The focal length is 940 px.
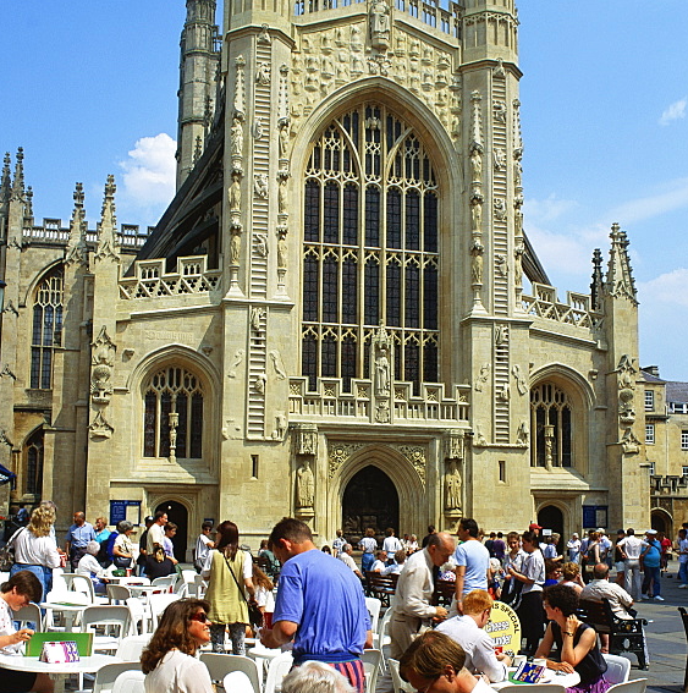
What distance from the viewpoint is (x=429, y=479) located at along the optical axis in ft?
93.1

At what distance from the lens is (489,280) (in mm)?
29885

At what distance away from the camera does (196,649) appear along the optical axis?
16.8ft

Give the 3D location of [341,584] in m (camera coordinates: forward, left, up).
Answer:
(5.33, 0.02, -1.38)

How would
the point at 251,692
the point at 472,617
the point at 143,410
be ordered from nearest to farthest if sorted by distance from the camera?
the point at 251,692 < the point at 472,617 < the point at 143,410

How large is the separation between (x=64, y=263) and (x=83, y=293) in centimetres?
1802

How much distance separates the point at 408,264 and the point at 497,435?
252 inches

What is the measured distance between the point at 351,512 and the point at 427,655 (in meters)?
25.6

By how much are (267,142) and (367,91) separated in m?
4.22

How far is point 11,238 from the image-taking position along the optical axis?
45.1m

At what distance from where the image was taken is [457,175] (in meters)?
31.1

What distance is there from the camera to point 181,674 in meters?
4.65

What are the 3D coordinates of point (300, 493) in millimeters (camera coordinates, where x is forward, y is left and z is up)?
(26794, 1280, -4246)

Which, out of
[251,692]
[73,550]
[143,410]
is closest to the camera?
[251,692]

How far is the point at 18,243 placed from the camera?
45.4 meters

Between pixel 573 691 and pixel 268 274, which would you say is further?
pixel 268 274

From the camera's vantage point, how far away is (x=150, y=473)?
2711 centimetres

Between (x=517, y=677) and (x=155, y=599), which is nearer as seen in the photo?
(x=517, y=677)

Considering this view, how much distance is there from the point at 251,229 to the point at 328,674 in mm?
25594

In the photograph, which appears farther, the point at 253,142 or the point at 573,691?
the point at 253,142

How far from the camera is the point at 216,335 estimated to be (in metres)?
27.7

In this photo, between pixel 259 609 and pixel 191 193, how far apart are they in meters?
29.8

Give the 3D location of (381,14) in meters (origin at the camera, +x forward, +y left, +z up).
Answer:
(30.88, -1.19, 10.58)
